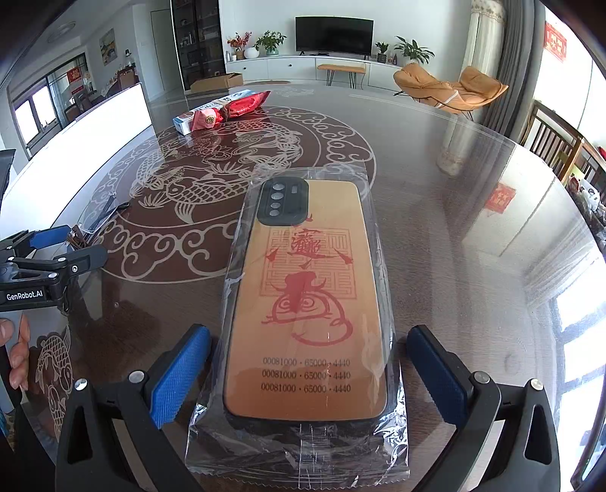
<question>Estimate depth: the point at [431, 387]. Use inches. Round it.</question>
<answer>About 3 inches from the camera.</answer>
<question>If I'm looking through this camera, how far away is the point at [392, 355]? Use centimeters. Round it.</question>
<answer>Close to 9 centimeters.</answer>
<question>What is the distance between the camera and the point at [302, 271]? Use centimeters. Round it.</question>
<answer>12 centimeters, roughly.</answer>
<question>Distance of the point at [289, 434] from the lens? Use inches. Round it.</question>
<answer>Close to 3 inches.</answer>
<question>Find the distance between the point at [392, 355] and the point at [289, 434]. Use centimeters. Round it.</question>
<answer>approx 6 centimeters</answer>
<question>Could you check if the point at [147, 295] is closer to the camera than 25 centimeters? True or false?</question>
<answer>True</answer>
